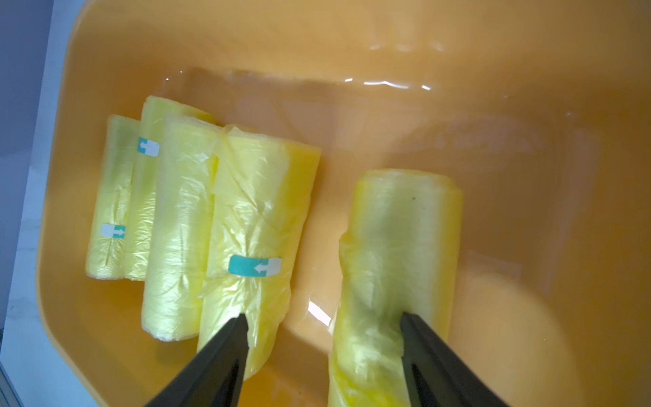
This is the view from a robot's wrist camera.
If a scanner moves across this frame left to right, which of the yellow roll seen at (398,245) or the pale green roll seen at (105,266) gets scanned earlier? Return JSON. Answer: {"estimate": "the pale green roll"}
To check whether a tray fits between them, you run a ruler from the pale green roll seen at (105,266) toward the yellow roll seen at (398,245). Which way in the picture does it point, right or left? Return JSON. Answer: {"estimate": "right"}
